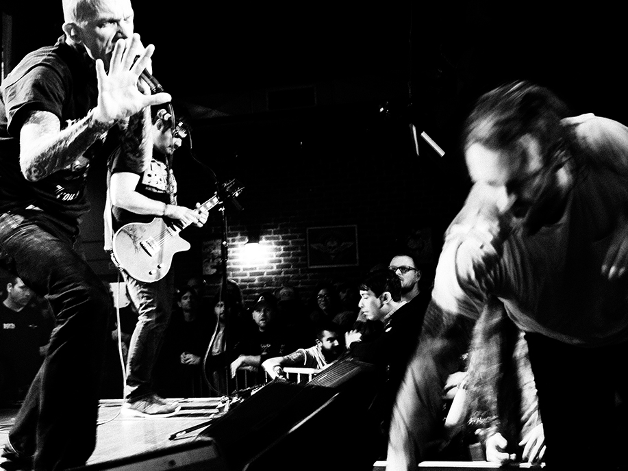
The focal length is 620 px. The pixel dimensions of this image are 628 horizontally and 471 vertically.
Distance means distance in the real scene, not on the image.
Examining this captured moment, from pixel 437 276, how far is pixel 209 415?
245 centimetres

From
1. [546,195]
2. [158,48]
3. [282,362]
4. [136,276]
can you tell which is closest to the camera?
[546,195]

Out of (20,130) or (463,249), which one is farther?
(20,130)

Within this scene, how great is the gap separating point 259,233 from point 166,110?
18.2 feet

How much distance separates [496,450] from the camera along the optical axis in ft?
8.47

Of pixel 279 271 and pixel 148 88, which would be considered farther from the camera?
pixel 279 271

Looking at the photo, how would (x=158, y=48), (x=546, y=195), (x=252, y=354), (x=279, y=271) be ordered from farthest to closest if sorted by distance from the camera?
1. (x=279, y=271)
2. (x=158, y=48)
3. (x=252, y=354)
4. (x=546, y=195)

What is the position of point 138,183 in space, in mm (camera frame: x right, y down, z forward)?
(-1060, -316, 3749)

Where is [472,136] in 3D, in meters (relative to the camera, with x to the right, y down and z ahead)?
(0.42, -0.26, 1.67)

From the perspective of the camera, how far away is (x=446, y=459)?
283 centimetres

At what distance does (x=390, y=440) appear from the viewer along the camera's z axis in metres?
1.18

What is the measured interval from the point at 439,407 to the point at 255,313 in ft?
17.5

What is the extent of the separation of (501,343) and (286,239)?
6.77 meters

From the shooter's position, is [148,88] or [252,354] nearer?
[148,88]

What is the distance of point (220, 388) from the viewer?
18.0 feet

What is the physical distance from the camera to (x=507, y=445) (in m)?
2.54

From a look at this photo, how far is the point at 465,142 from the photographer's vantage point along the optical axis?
1.82 meters

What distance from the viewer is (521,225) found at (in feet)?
4.87

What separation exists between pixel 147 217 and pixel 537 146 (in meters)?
2.72

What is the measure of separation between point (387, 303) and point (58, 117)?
3.09 metres

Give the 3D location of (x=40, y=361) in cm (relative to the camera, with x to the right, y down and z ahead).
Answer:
(-290, 133, 656)

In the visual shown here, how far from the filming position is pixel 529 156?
1.59 m

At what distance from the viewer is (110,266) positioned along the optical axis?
7.93 meters
